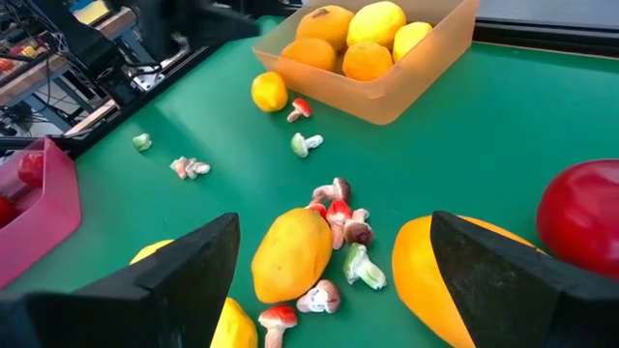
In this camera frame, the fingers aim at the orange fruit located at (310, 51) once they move up.
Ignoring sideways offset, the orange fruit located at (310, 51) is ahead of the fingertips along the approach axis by 348 mm.
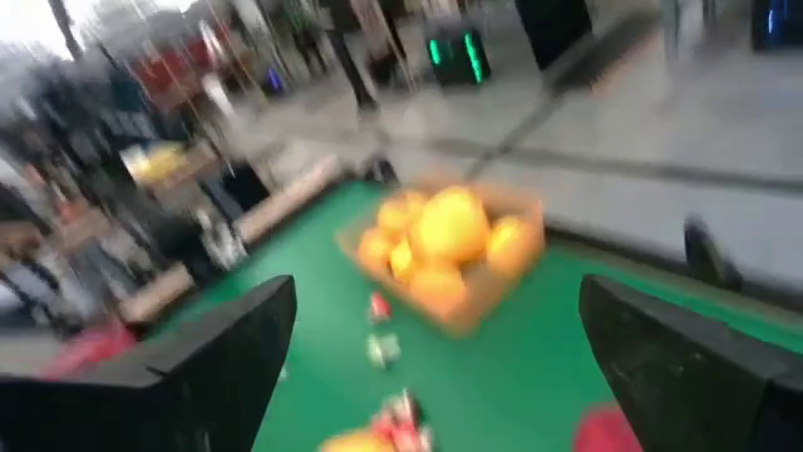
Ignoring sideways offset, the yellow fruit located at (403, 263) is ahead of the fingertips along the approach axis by 375 mm.
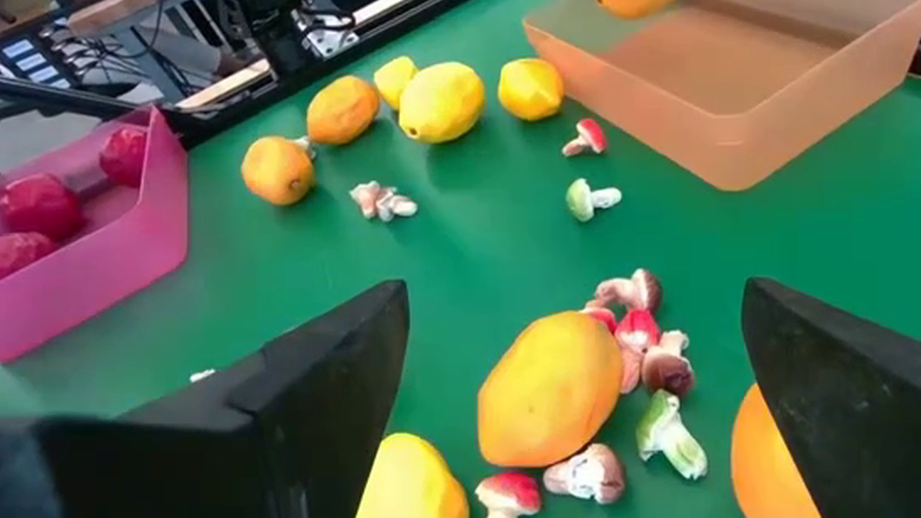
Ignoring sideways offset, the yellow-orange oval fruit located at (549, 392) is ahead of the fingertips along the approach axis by 99 mm.
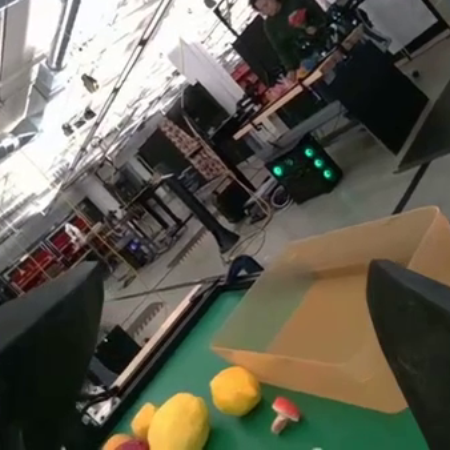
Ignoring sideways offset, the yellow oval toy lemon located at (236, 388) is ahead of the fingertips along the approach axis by 283 mm.
